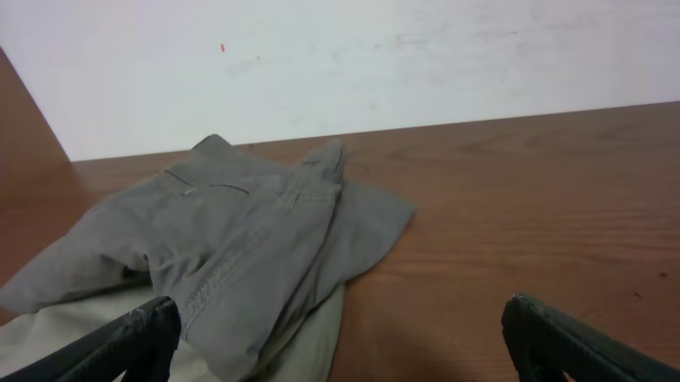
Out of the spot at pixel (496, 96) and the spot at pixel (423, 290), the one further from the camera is the spot at pixel (496, 96).
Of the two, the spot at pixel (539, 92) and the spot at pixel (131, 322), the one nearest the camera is the spot at pixel (131, 322).
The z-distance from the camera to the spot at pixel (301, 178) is 12.9 in.
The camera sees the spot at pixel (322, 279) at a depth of 11.0 in.
